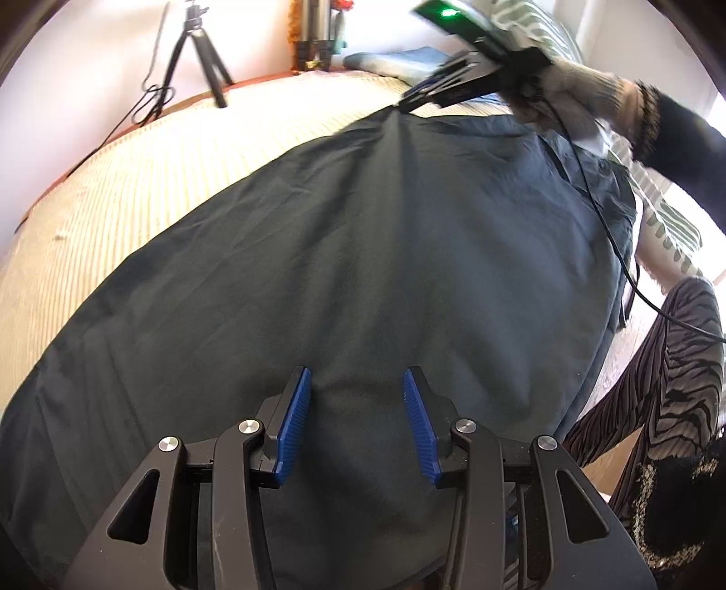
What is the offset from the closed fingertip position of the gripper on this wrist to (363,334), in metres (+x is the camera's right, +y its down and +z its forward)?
(0.002, -0.016, 0.005)

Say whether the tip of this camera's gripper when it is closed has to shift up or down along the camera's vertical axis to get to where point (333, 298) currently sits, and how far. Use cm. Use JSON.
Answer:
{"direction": "up", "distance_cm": 3.4}

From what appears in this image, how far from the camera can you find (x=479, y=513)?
4.2 cm

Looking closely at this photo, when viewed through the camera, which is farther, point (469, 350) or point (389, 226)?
point (389, 226)

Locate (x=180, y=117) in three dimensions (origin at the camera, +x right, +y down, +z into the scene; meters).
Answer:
(-0.260, -0.260, 0.274)

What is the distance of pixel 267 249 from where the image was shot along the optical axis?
0.158 m

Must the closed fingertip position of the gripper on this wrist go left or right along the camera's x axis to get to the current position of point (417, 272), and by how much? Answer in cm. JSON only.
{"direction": "right", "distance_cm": 3.3}

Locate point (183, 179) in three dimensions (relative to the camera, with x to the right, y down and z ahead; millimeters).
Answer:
(-163, -108, 200)

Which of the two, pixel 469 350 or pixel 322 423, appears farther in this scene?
pixel 469 350

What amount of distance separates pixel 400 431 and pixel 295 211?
0.481ft

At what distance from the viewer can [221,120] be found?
0.262 m

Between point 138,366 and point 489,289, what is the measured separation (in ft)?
0.686

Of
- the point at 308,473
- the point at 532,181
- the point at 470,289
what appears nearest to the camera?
the point at 308,473

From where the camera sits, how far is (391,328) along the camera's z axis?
0.450ft

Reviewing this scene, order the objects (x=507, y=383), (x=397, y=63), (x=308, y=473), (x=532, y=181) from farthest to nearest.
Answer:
(x=397, y=63) > (x=532, y=181) > (x=507, y=383) > (x=308, y=473)

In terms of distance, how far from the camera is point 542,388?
0.418 ft

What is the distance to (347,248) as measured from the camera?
0.161m

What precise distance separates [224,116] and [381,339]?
0.340 m

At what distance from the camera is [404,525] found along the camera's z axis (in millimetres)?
91

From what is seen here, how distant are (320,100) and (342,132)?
0.140 m

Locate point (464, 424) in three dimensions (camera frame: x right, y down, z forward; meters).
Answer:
(0.032, 0.039, 0.076)

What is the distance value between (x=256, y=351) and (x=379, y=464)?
0.079 m

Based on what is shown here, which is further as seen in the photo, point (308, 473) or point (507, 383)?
point (507, 383)

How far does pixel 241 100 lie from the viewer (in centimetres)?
29.7

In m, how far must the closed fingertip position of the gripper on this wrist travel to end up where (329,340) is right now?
0.020

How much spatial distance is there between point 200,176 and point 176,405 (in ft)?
0.641

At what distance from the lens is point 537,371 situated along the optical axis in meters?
0.132
